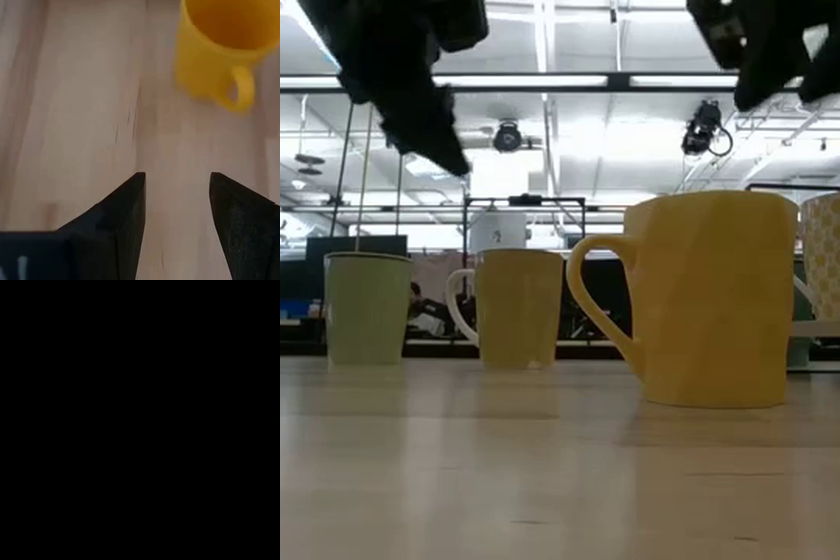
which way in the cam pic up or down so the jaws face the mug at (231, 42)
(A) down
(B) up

(B) up

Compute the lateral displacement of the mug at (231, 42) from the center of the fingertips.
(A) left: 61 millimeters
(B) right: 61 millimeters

(B) right: 61 millimeters

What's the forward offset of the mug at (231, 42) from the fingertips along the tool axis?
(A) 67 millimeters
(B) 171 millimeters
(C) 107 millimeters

(B) 171 millimeters

